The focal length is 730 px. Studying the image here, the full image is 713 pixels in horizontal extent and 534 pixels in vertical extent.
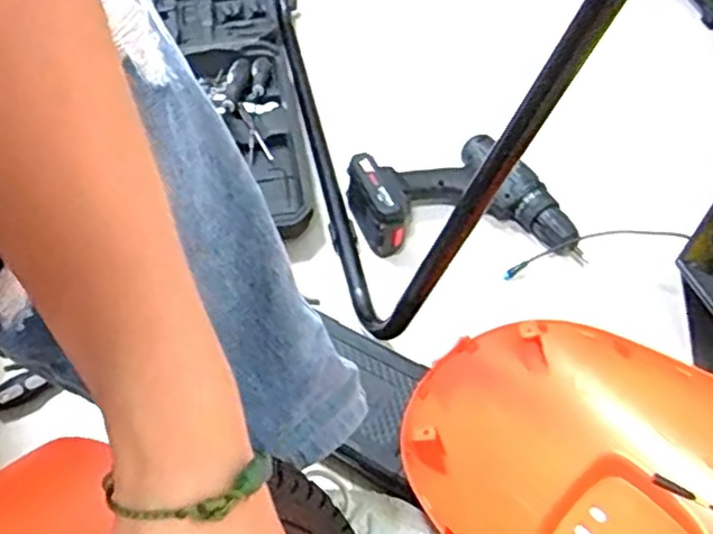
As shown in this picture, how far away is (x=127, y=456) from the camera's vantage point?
0.209m

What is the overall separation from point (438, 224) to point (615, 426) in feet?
0.981

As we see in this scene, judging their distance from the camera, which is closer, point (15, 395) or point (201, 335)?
point (201, 335)

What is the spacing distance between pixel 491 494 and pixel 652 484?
14.4cm

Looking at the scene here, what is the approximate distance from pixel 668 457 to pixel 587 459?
67 millimetres

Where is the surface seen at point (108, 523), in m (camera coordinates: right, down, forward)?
(-0.103, 0.107, 0.300)

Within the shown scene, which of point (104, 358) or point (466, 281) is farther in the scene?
point (466, 281)

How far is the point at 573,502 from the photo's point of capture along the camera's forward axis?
639mm

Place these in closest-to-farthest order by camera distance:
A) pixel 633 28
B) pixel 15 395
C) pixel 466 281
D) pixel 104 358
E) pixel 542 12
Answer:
pixel 104 358, pixel 15 395, pixel 466 281, pixel 633 28, pixel 542 12

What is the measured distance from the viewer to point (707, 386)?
63.5 centimetres

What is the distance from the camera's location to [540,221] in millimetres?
820

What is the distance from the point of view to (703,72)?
1.051m

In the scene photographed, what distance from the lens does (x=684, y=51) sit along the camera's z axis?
3.530 ft

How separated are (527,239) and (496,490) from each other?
314 millimetres

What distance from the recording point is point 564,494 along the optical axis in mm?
640

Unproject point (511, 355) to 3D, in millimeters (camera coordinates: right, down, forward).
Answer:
(146, 83, 690)

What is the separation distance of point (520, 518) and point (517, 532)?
0.039 feet

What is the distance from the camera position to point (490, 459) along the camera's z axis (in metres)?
0.646

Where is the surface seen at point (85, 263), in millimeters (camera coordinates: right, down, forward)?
(-80, -1, 213)

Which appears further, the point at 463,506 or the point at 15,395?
the point at 15,395

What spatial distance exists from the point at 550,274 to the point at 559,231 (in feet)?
0.197

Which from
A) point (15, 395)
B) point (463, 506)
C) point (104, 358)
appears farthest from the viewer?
point (15, 395)

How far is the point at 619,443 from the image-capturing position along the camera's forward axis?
654 millimetres
